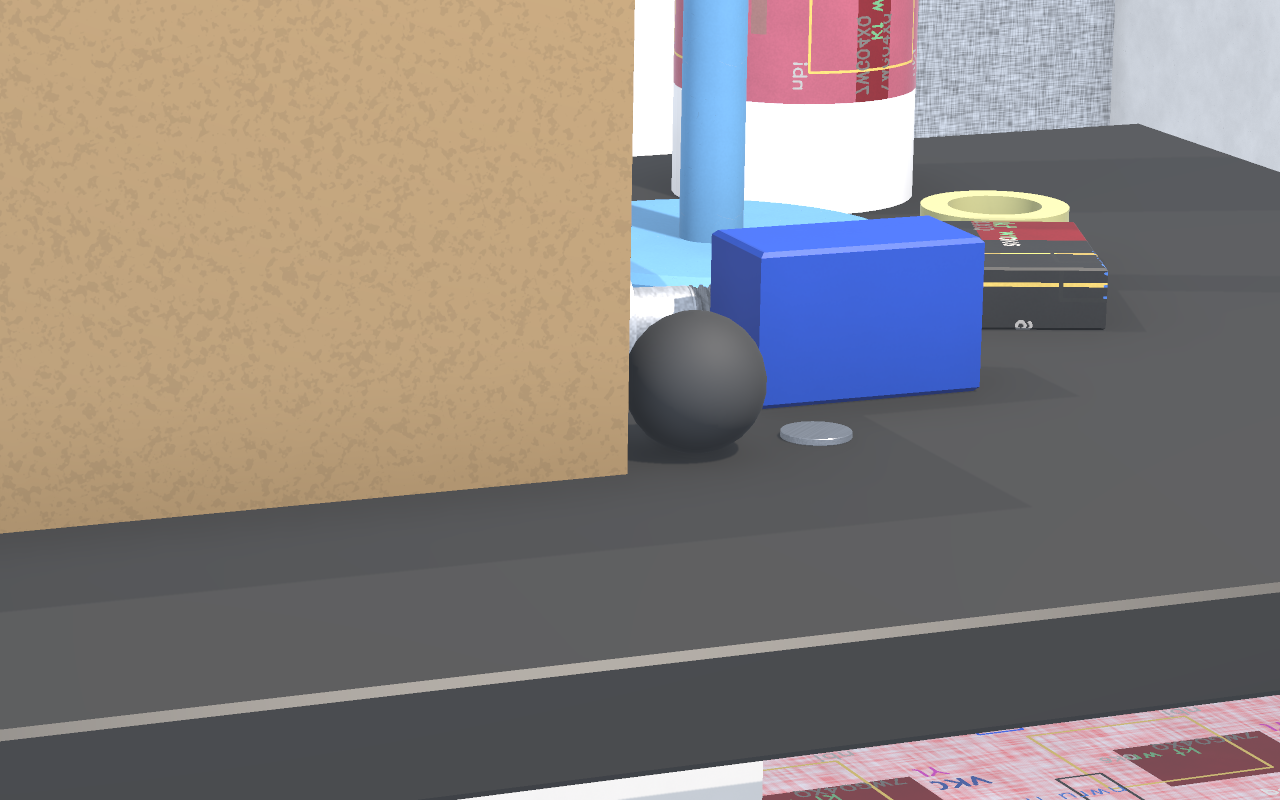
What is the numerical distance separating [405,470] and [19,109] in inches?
5.75

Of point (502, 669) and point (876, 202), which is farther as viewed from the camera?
point (876, 202)

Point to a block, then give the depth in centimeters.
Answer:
[855, 306], 121.5 centimeters

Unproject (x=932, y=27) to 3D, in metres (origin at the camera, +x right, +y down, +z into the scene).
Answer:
(0.361, -0.460, 5.158)

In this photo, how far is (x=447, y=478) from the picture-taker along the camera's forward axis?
1120 mm

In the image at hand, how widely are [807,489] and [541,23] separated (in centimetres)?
14.5

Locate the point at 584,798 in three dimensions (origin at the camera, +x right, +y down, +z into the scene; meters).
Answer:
(-0.027, 0.196, 2.058)

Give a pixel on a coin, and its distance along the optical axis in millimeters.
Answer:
(816,433), 1179 millimeters

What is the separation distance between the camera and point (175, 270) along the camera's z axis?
1076 millimetres

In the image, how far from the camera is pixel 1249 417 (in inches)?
47.75

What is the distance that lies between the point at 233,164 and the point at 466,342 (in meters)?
0.083

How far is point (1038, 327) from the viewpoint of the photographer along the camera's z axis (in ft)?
4.319

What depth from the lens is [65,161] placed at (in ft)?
3.471

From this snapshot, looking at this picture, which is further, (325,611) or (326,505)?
(326,505)

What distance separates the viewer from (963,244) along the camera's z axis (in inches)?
48.19

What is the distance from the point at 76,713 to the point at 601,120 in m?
0.257

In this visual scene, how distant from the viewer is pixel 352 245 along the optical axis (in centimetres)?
109.4

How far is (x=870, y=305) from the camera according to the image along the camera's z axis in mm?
1217

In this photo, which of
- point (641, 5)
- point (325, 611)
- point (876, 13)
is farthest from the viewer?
point (641, 5)
